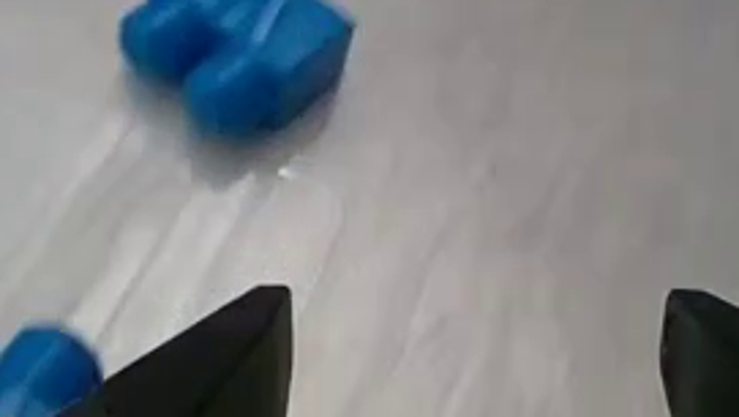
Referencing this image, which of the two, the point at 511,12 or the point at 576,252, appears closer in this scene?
the point at 576,252

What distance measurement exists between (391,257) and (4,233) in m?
0.123

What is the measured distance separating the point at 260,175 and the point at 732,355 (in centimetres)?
23.1

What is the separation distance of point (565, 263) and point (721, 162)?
9.2 centimetres

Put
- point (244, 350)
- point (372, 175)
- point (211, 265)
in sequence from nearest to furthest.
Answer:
1. point (244, 350)
2. point (211, 265)
3. point (372, 175)

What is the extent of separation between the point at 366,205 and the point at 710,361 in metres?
0.219

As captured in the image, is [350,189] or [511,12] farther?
[511,12]

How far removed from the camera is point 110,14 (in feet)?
1.077

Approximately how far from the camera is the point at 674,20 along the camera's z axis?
394 mm

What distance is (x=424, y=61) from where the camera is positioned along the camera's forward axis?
348mm

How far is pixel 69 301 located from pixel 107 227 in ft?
0.090

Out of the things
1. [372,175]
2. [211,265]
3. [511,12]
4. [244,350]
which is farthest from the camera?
[511,12]

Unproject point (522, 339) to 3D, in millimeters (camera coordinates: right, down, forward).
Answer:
(50, 43, 291)

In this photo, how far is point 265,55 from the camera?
0.954ft

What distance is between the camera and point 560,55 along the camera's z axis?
366 mm

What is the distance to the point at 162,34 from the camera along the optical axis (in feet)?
0.970

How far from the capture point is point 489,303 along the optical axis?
0.969ft

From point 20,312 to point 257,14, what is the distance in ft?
0.401

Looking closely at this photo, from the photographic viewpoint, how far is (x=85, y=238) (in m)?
0.278

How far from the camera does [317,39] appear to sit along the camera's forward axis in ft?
0.979

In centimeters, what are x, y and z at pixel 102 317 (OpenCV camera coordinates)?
(-8.0, 3.2, 26.6)

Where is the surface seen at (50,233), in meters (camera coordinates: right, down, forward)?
(-0.100, 0.007, 0.277)

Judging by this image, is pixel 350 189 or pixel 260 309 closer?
pixel 260 309
